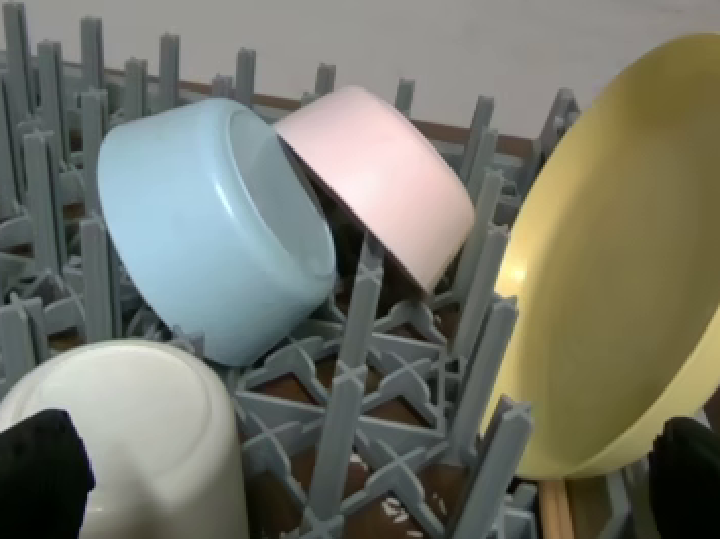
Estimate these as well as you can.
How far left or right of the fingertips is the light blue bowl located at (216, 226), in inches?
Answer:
left by 2.2
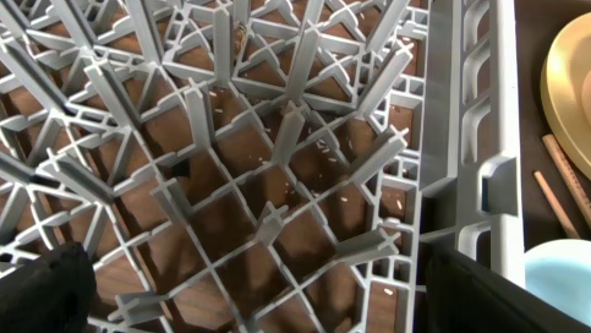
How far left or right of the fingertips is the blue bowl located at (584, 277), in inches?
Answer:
right by 7.5
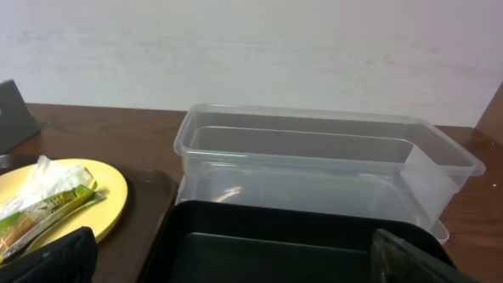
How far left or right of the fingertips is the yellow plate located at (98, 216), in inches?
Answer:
left by 6.1
